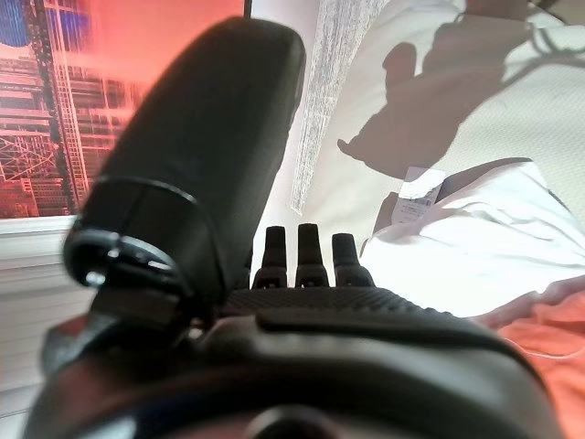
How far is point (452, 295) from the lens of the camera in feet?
0.841

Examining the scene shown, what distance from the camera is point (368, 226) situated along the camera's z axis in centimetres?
44.0

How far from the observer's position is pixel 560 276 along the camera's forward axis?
0.212 meters

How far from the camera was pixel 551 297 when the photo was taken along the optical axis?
8.24 inches

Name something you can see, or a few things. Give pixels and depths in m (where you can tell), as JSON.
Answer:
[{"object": "white garment", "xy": [475, 247]}, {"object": "red garment", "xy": [548, 338], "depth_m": 0.194}]

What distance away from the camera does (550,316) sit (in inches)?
7.94

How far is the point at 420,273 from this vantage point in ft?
0.901
